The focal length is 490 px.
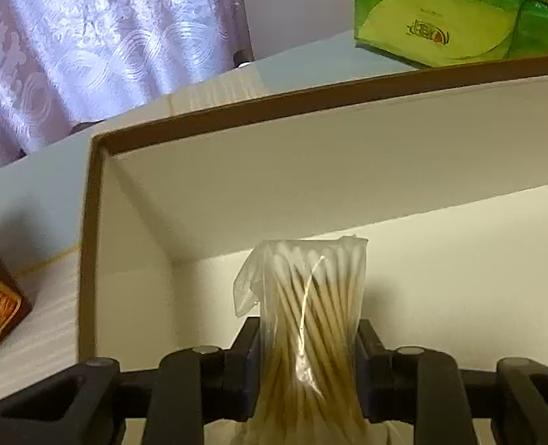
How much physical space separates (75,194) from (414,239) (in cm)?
24.2

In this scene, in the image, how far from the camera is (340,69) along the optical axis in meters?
0.38

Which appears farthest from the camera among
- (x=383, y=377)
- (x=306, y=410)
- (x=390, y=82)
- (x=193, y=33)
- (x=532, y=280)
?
(x=193, y=33)

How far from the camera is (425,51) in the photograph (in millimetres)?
346

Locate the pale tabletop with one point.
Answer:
(48, 179)

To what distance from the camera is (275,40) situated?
3.671 ft

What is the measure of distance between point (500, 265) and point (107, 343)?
0.726ft

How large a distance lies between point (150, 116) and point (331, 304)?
0.926 feet

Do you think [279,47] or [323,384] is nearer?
[323,384]

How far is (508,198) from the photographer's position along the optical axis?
290 mm

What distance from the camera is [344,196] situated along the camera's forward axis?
26.4cm

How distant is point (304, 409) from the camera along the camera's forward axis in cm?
13.2

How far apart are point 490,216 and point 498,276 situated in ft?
0.14

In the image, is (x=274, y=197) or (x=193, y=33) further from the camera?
(x=193, y=33)

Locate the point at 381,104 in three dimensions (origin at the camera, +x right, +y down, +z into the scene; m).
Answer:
(0.047, -0.052, 0.207)

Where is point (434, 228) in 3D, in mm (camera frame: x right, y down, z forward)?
(98, 4, 287)

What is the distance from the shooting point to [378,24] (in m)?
0.36

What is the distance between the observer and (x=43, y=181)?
1.157ft
